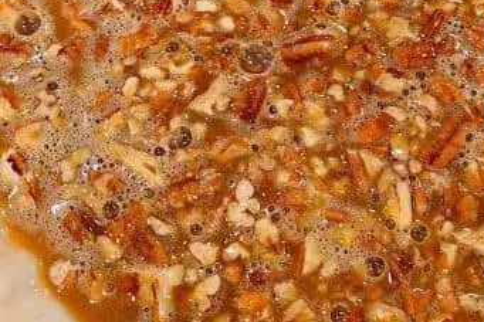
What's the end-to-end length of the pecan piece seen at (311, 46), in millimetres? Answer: Around 18 mm
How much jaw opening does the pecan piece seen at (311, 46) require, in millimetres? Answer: Around 8 mm
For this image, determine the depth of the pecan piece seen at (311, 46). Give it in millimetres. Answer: Around 441 mm
